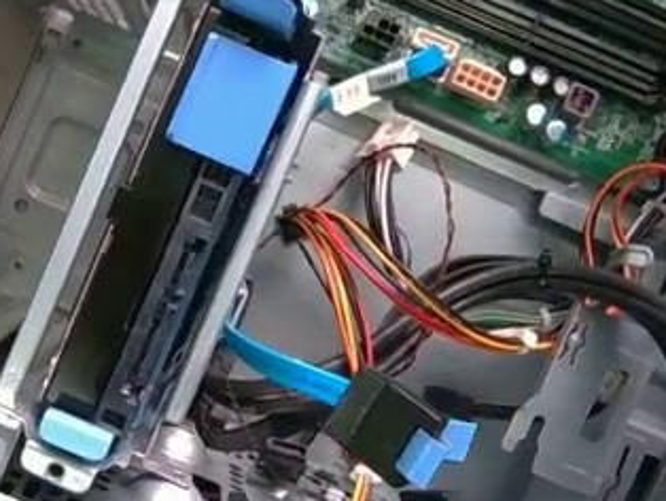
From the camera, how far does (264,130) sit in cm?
18.9

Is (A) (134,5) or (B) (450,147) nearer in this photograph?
(A) (134,5)

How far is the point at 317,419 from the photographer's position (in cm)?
28.3

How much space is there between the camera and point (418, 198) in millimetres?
349

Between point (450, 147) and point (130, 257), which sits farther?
point (450, 147)

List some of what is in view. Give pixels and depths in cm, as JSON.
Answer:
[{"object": "disk", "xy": [236, 107], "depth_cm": 18.7}]

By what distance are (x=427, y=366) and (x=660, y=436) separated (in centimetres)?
9.6

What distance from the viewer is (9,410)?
187 millimetres

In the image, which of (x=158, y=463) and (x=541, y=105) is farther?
(x=541, y=105)

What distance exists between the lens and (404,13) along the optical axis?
332 mm

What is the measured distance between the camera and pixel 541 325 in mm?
329

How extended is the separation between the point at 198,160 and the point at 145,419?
63 mm

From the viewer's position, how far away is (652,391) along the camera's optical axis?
364 millimetres

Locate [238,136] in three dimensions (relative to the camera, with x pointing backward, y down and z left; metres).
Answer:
(-0.188, -0.026, 0.021)

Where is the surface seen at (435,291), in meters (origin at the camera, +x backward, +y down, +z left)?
(-0.301, 0.014, -0.035)

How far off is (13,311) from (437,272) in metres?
0.15

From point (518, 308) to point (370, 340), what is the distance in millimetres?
92

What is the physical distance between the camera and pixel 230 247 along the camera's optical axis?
7.82 inches
